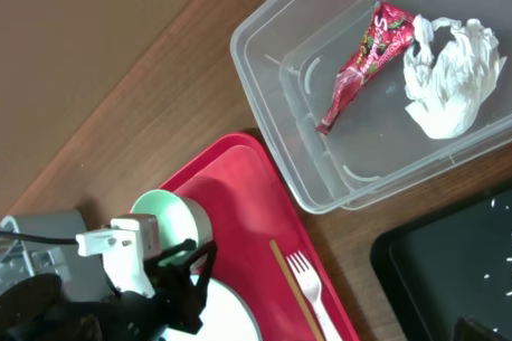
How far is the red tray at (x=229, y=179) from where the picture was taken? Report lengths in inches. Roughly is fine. 18 inches
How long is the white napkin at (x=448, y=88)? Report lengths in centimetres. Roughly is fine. 10 centimetres
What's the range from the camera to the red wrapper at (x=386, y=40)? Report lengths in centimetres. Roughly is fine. 34 centimetres
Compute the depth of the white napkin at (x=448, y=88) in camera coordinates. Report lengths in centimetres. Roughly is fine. 30 centimetres
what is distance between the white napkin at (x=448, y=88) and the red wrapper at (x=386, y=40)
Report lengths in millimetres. 83 millimetres
